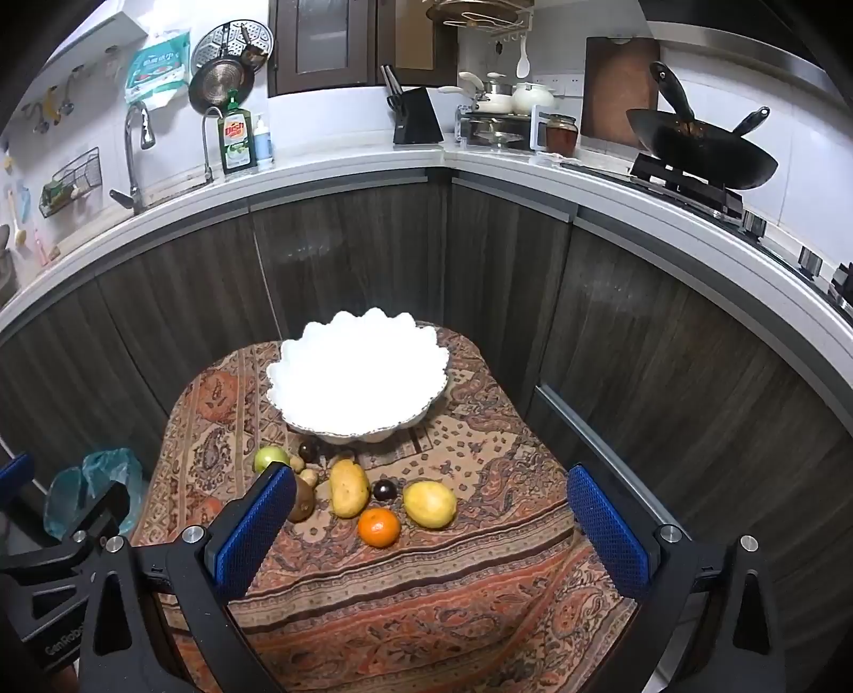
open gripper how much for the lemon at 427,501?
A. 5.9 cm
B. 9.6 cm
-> A
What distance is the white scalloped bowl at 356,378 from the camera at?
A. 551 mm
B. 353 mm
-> A
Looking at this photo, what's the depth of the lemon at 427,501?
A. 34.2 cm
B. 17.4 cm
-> A
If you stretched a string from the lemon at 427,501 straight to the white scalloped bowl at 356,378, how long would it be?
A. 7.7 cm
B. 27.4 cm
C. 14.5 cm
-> B
